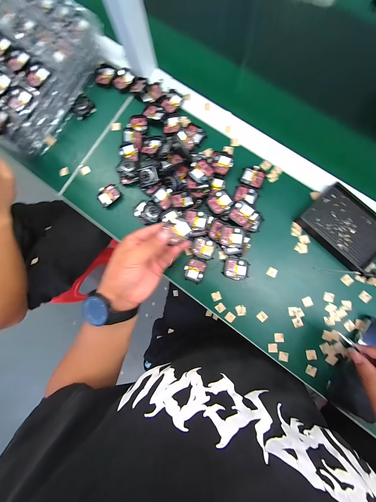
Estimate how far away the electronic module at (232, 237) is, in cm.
31.8
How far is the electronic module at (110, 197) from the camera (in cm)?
36.2
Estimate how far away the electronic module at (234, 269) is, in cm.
33.3
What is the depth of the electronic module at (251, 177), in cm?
33.9
